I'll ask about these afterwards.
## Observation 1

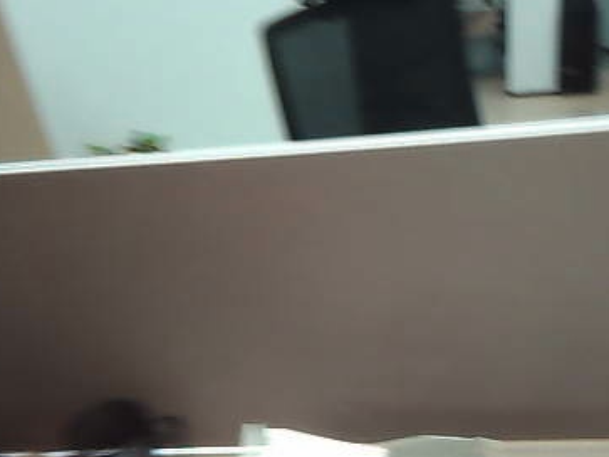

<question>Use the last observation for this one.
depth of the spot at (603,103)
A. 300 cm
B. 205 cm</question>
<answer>A</answer>
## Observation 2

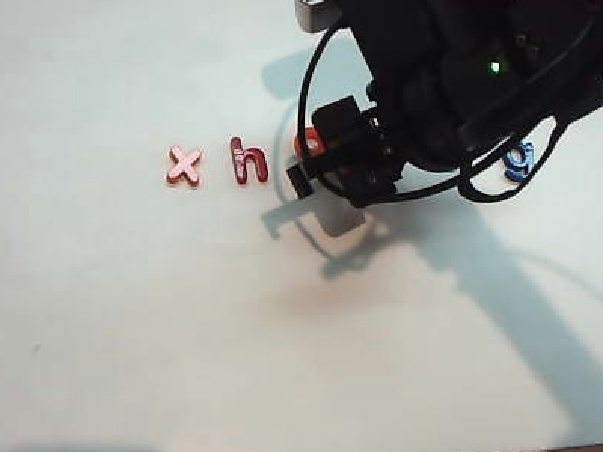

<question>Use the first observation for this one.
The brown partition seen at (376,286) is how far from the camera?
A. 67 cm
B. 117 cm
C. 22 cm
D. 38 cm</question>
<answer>A</answer>
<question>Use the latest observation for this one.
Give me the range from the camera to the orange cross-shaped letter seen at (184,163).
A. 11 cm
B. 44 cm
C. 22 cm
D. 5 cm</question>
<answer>B</answer>
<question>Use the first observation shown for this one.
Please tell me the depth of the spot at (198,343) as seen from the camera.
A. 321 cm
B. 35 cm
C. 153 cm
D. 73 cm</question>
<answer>D</answer>
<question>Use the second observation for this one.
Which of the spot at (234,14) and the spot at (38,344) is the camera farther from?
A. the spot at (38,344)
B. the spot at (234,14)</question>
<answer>B</answer>
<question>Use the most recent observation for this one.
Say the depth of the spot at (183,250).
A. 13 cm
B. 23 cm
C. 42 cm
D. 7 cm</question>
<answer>C</answer>
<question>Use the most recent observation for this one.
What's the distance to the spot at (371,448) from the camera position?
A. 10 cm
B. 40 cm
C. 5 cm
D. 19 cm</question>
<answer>B</answer>
